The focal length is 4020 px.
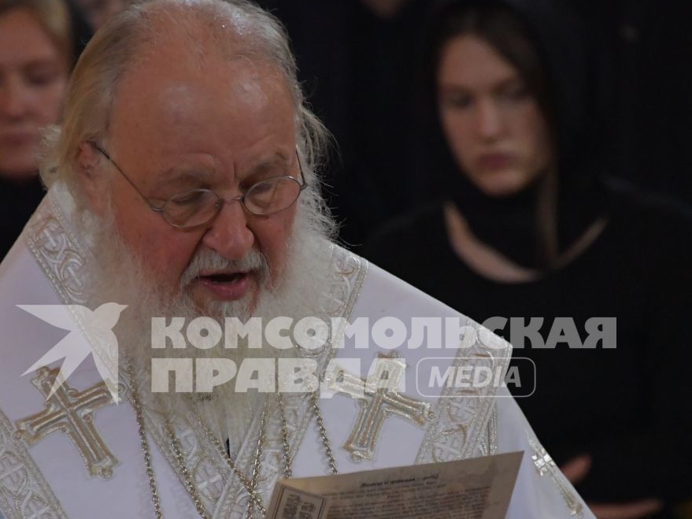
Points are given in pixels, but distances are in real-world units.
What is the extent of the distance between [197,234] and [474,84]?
278 cm

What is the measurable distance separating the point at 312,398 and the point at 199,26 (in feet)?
2.32

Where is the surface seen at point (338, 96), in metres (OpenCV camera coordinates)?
(-0.02, -0.45, 11.07)

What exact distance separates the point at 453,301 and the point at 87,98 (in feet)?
6.79

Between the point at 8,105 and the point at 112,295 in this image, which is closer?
the point at 112,295

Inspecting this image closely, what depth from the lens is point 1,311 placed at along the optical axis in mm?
6683

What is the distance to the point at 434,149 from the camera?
9.88 meters

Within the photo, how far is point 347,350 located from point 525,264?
2.02 metres

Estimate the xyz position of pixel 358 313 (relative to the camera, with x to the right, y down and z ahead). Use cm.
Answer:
(2, 9, 686)

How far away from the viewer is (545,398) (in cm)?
855

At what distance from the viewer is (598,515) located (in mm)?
8369

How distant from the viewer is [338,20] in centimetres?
1122

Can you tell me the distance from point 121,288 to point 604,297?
228 centimetres

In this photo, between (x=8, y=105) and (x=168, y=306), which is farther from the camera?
(x=8, y=105)

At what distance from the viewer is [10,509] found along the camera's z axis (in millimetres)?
6437

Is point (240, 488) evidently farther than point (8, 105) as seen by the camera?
No

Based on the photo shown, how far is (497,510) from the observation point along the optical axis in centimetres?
557

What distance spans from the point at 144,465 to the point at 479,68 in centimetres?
266

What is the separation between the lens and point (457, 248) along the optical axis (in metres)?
8.90

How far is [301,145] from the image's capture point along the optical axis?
22.8 feet

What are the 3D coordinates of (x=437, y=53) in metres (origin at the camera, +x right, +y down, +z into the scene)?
(0.21, -0.48, 9.38)
